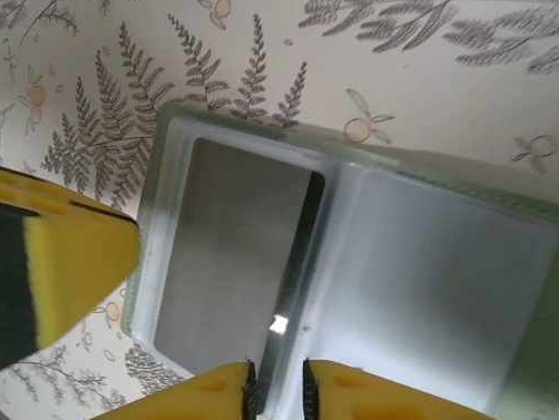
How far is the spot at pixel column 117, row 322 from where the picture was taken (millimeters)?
Looks like 205 millimeters.
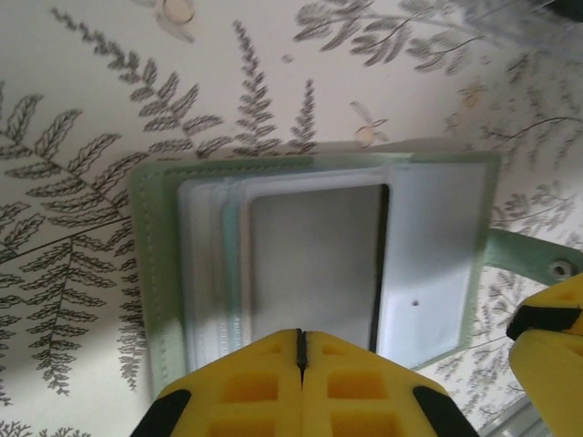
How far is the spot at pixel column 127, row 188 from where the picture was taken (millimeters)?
Looks like 95 millimeters.
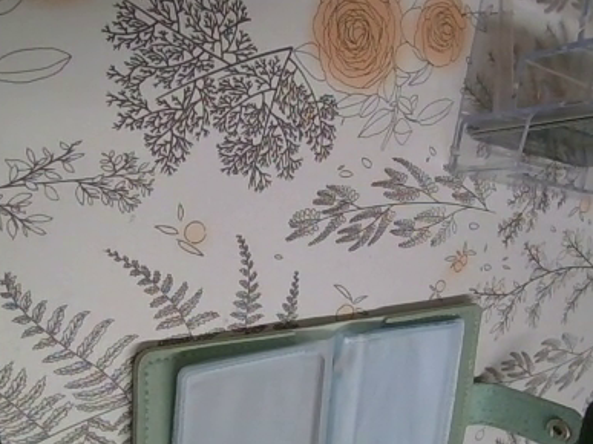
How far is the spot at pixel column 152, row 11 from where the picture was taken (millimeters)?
Looks like 167 millimeters.
